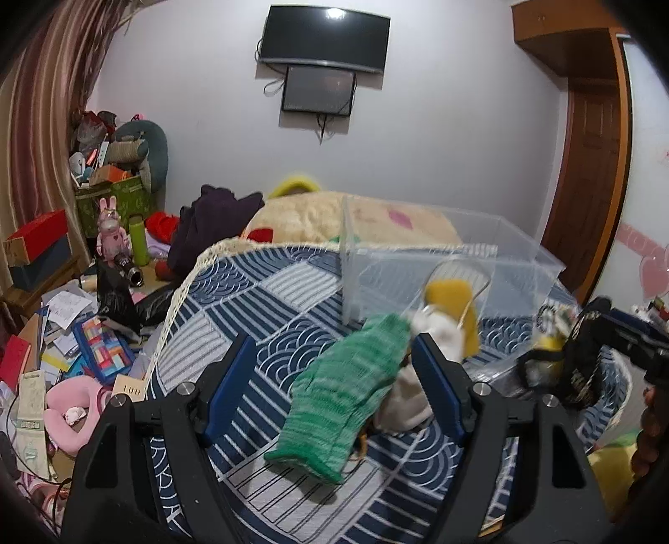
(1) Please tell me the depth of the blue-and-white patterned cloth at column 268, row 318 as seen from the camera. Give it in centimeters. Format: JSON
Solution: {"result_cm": 23.2}
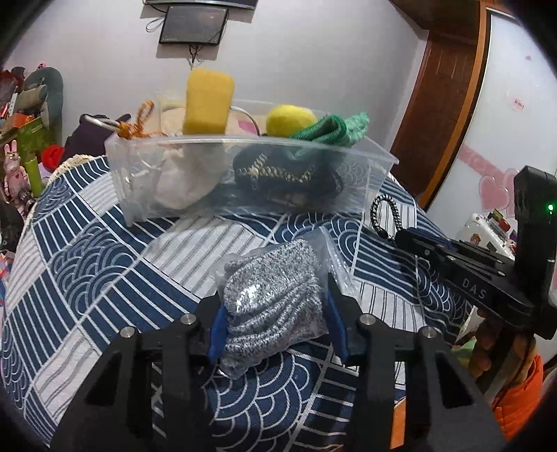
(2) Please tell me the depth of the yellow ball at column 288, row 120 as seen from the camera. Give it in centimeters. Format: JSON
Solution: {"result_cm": 17.1}
